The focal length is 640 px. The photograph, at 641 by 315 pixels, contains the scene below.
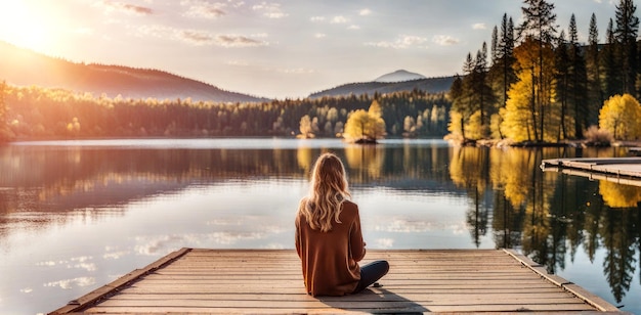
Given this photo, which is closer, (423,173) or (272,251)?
(272,251)

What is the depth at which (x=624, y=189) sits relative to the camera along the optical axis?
91.2 ft

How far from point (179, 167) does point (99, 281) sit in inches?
1367

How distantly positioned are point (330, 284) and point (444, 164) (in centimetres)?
4025

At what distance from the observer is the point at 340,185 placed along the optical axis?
24.4 ft

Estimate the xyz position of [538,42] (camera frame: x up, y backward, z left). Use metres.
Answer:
(12.95, -71.94, -24.47)

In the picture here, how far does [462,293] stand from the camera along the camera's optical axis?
852cm

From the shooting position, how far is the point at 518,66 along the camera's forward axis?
246ft

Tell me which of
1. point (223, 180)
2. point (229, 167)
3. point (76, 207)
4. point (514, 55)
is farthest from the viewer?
point (514, 55)

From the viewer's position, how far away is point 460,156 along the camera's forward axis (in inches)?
2244

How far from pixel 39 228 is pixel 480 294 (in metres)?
14.7

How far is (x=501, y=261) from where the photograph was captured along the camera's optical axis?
10.8m

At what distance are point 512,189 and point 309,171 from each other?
1643 cm

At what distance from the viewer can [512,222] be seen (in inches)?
776

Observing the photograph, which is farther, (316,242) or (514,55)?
(514,55)

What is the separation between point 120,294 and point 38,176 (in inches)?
1295

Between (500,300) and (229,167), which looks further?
(229,167)

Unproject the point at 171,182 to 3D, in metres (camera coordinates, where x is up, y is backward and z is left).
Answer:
(-1.36, -34.75, 8.09)

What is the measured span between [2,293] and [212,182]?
23.3m

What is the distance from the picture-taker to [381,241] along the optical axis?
654 inches

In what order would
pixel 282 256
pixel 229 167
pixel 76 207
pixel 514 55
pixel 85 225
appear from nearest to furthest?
pixel 282 256, pixel 85 225, pixel 76 207, pixel 229 167, pixel 514 55

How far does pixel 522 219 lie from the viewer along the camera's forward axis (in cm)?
2028

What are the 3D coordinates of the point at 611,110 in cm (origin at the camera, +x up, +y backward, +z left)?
(535, -7350, -3347)
